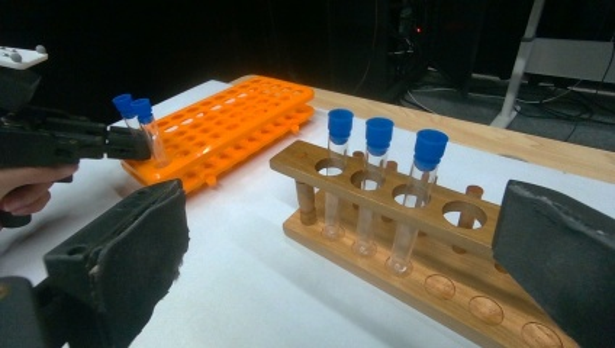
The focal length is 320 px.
Up or down in the image: which way must the wooden tube rack at 456,286 move to reach the blue-capped test tube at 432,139? Answer: up
In comparison with the blue screw cap at 340,115, is the wooden tube rack at 456,286 positioned left or right in the photo? Answer: right
Is the 0.03 m opening of the gripper wide enough for the blue screw cap at 340,115? Answer: yes
Compared to the wooden tube rack at 456,286, which way vertically is the blue screw cap at 340,115 in the image, down or up? Answer: up
